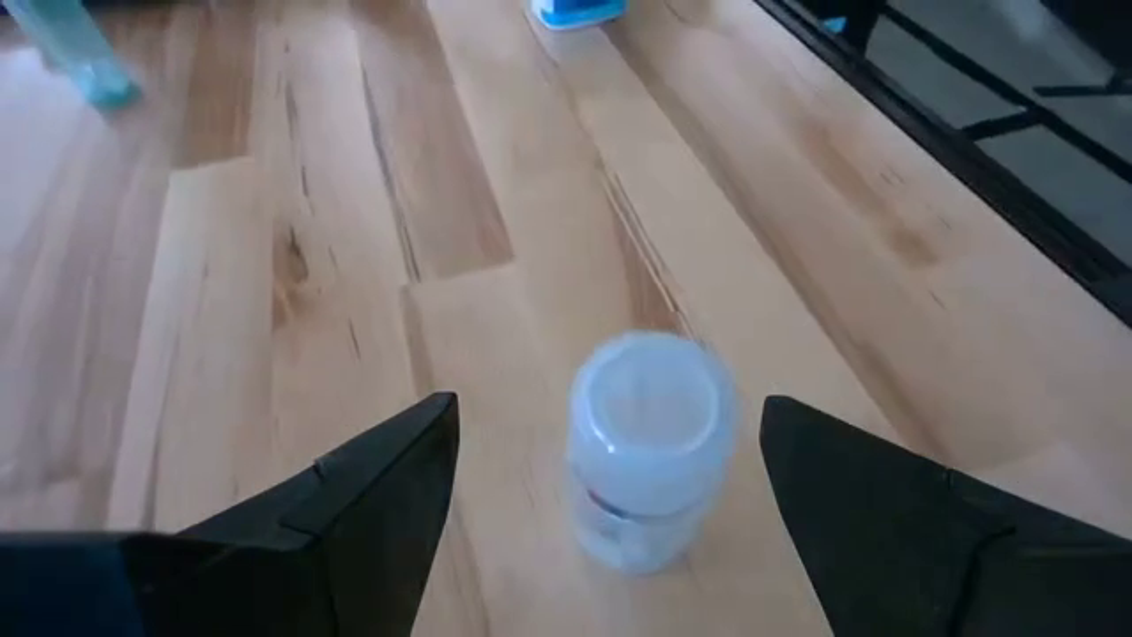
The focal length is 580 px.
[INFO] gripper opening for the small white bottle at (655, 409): 0.030 m.
